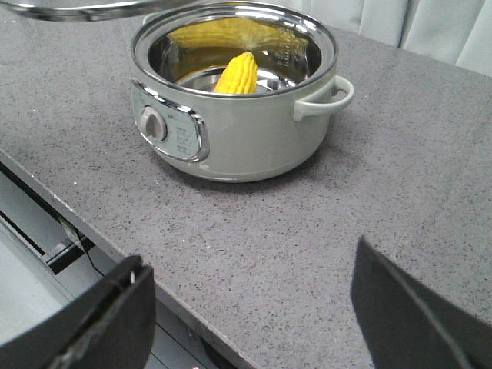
Operator: In the camera's frame, with x right, y down, z forward, what is the (x, y, z) position of the bright yellow corn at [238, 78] in inches?
Robot: (-0.2, -4.8, 18.7)
Operator: quick one: x, y, z of the knob from the camera in inches? axes x right, y down, z forward.
Robot: (-3.8, -2.1, 15.9)
